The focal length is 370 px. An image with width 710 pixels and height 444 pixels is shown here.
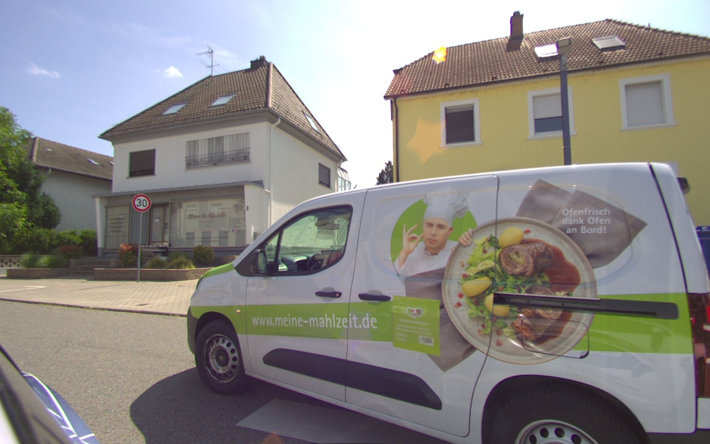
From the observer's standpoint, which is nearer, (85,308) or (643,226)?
(643,226)

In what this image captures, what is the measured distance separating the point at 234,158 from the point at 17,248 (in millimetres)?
12864

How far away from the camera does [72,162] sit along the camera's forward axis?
26620 millimetres

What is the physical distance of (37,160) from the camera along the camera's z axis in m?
23.3

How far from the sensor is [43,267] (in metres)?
15.1

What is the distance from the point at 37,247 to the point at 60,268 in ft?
23.1

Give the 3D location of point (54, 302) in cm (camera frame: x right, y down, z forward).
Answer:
(-686, 186, 860)

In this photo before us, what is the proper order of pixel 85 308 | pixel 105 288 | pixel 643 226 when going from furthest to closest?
pixel 105 288
pixel 85 308
pixel 643 226

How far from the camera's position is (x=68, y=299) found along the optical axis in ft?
30.1

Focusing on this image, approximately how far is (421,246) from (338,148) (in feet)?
78.7

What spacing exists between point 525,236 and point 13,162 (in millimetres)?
28996

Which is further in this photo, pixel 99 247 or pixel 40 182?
pixel 99 247

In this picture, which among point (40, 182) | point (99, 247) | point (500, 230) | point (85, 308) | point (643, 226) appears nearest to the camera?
point (643, 226)

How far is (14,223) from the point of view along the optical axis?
64.3ft

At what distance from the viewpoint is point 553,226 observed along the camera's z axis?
1.86 m

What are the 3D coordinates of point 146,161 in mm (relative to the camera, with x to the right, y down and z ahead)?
(-11108, -3144, 20249)

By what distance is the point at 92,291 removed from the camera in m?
10.7

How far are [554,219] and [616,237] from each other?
0.27 metres

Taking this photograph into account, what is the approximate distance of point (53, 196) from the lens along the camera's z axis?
24.0 meters

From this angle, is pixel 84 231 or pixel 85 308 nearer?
pixel 85 308

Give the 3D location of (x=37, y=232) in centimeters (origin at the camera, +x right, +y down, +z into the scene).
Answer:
(-1739, 65, 2060)

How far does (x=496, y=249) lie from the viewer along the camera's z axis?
1.96 metres

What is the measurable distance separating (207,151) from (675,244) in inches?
772
